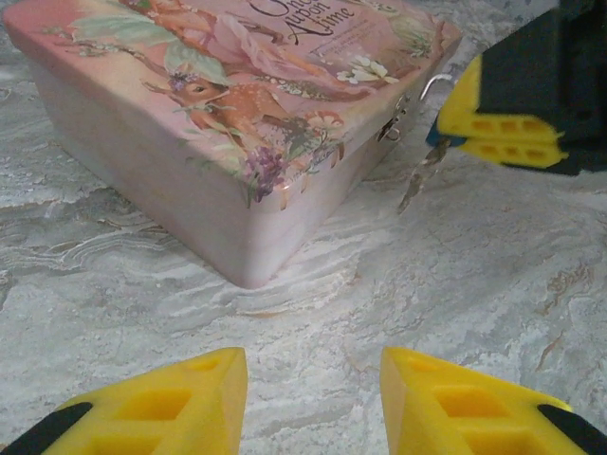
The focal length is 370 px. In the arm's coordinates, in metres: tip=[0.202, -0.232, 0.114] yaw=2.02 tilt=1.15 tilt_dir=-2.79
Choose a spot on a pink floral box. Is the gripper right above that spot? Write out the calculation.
Pink floral box: pixel (232, 116)
Going straight down, the gripper lands at: (268, 441)
Error right in the picture ~ -0.034 m
Error up in the picture ~ 0.111 m
Picture right, in the arm's axes = (cos(yaw), sin(yaw)) = (cos(2.02), sin(2.02)) = (-0.434, 0.901)
Picture up, in the arm's axes = (-sin(yaw), cos(yaw)) = (-0.901, -0.434)
Move = error right * picture right + error up * picture up = -0.034 * (-0.434, 0.901) + 0.111 * (-0.901, -0.434) = (-0.085, -0.079) m
Goal = tip + move = (0.202, -0.232) + (-0.085, -0.079) = (0.117, -0.311) m
Length of the move = sqrt((-0.085)**2 + (-0.079)**2) = 0.116 m
Lined up (within 0.02 m)? 0.116 >= 0.02, so no
